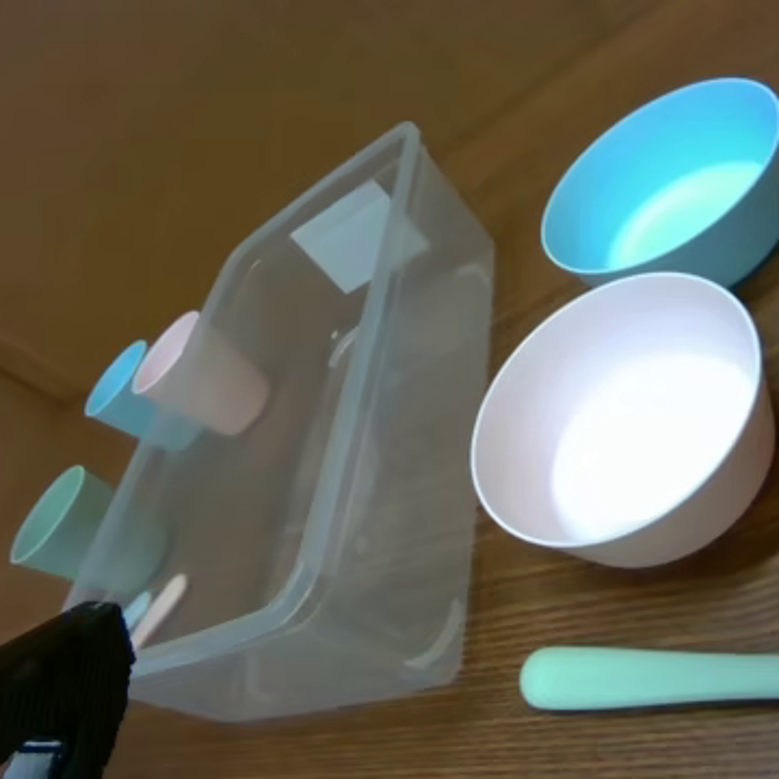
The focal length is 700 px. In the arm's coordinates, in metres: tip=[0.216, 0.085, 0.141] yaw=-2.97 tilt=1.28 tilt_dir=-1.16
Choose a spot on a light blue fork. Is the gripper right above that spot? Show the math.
Light blue fork: at (576, 678)
Going straight down, the gripper lands: below the image
Error right in the image ~ -0.061 m
Error up in the image ~ 0.056 m
Image right, in the arm's axes = (cos(yaw), sin(yaw)) = (cos(-2.97), sin(-2.97)) = (-0.985, -0.171)
Image up, in the arm's axes = (-sin(yaw), cos(yaw)) = (0.171, -0.985)
Move = error right * image right + error up * image up = -0.061 * (-0.985, -0.171) + 0.056 * (0.171, -0.985) = (0.070, -0.045) m
Target = tip + move = (0.216, 0.085) + (0.070, -0.045) = (0.286, 0.040) m
Length of the move = sqrt(0.070**2 + (-0.045)**2) = 0.083 m
Lined up (within 0.02 m)? 0.083 >= 0.02, so no
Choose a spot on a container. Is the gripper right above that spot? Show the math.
Container: at (317, 507)
Going straight down, the gripper lands: below the image
Error right in the image ~ -0.105 m
Error up in the image ~ 0.096 m
Image right, in the arm's axes = (cos(yaw), sin(yaw)) = (cos(-2.97), sin(-2.97)) = (-0.985, -0.171)
Image up, in the arm's axes = (-sin(yaw), cos(yaw)) = (0.171, -0.985)
Move = error right * image right + error up * image up = -0.105 * (-0.985, -0.171) + 0.096 * (0.171, -0.985) = (0.120, -0.077) m
Target = tip + move = (0.216, 0.085) + (0.120, -0.077) = (0.336, 0.008) m
Length of the move = sqrt(0.120**2 + (-0.077)**2) = 0.143 m
Lined up (within 0.02 m)? 0.143 >= 0.02, so no
